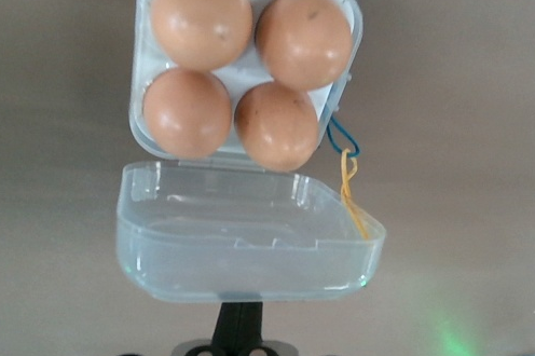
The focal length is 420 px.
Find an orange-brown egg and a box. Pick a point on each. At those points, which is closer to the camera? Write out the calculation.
Orange-brown egg: pixel (201, 17), depth ≈ 16.1 cm
Box: pixel (229, 79), depth ≈ 20.1 cm
Depths: 16.1 < 20.1
Closer to the camera: orange-brown egg
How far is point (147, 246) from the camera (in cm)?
15.9
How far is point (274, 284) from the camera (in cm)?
17.5
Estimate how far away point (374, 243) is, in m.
0.194
